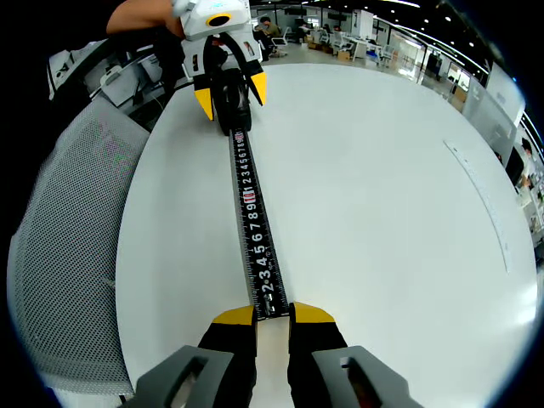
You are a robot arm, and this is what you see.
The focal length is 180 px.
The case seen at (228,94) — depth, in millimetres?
approximately 190 mm
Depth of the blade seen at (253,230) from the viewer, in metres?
approximately 0.145 m
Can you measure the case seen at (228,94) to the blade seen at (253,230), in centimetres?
approximately 18.1 cm
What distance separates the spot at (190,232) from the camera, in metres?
approximately 0.158 m
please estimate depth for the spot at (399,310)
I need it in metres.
approximately 0.110 m
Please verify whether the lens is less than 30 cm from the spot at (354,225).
yes
